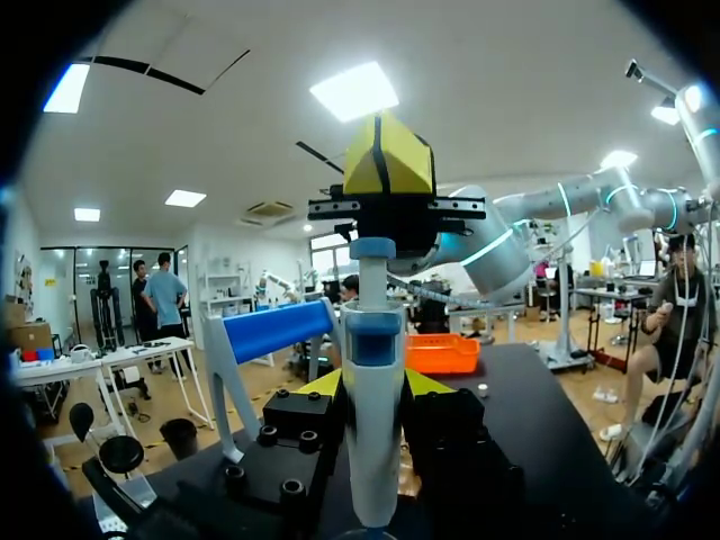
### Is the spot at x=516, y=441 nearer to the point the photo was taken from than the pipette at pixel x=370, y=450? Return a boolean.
False

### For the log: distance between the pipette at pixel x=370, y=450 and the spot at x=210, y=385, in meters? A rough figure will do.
Estimated: 0.31 meters.

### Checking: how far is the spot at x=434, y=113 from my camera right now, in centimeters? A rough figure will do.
I'd say 193 centimeters.

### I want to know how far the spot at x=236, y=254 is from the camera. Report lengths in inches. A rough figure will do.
It's about 182 inches away.

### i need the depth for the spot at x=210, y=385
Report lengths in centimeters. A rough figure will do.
Roughly 27 centimeters.

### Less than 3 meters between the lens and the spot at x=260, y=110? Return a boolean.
True

